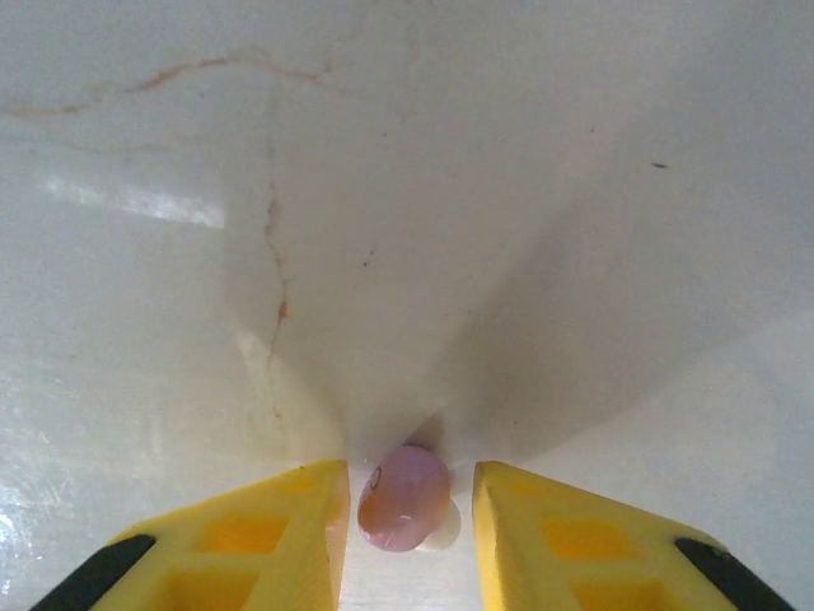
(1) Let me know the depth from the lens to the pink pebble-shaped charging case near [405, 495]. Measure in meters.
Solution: about 0.091 meters
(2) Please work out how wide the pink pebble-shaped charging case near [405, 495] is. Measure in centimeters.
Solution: about 1.6 centimeters
